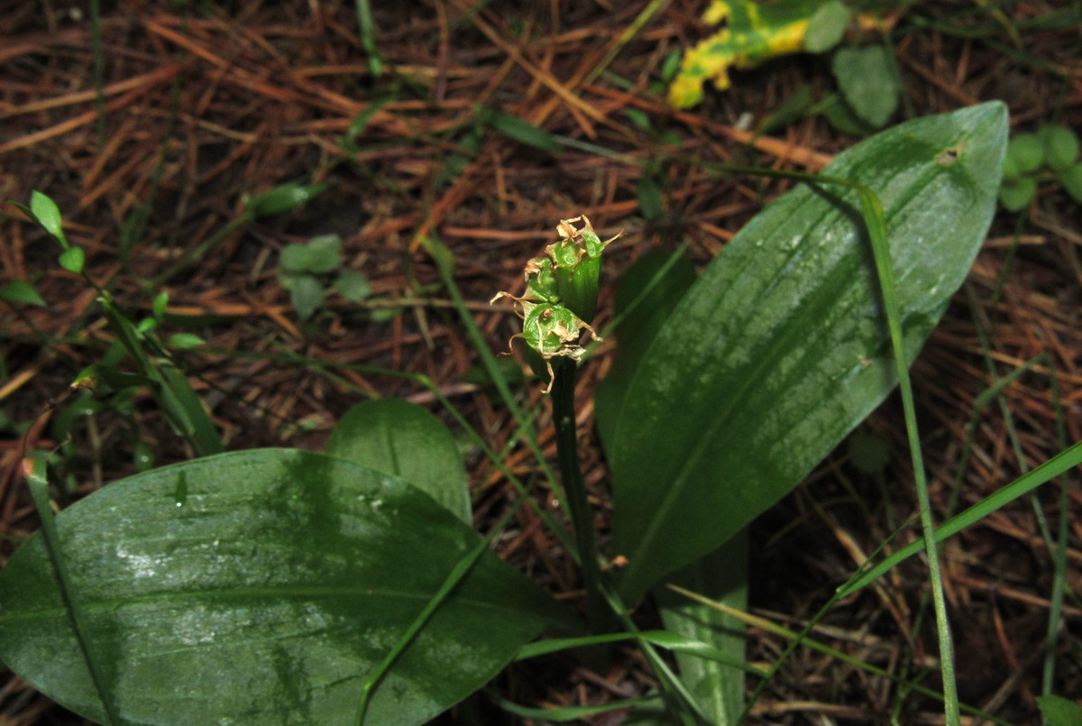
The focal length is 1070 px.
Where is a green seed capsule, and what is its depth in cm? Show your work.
Position in the image: (562, 294)
Opposite edges: (546, 391), (581, 216)
Size in pixels = sqrt((581 - 546)^2 + (391 - 216)^2) = 178 px
True size: about 3.1 cm
Distance from the camera = focal length * true size / size in pixels = 1070 * 3.1 / 178 = 18.6 cm
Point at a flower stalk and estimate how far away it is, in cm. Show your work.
Position in the image: (561, 356)
Opposite edges: (557, 226), (596, 629)
Size in pixels = sqrt((596 - 557)^2 + (629 - 226)^2) = 405 px
True size: about 7.0 cm
Distance from the camera = focal length * true size / size in pixels = 1070 * 7.0 / 405 = 18.5 cm
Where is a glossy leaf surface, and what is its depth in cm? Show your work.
Position in the image: (792, 336)
Opposite edges: (615, 553), (991, 103)
Size in pixels = sqrt((991 - 615)^2 + (553 - 103)^2) = 586 px
True size: about 13.2 cm
Distance from the camera = focal length * true size / size in pixels = 1070 * 13.2 / 586 = 24.1 cm
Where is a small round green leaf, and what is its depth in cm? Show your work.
Position in the image: (405, 449)
Opposite edges: (345, 415), (469, 487)
Size in pixels = sqrt((469 - 345)^2 + (487 - 415)^2) = 143 px
True size: about 3.6 cm
Distance from the camera = focal length * true size / size in pixels = 1070 * 3.6 / 143 = 26.9 cm
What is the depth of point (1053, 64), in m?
0.349
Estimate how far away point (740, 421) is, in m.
0.246
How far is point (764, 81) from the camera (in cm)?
35.8
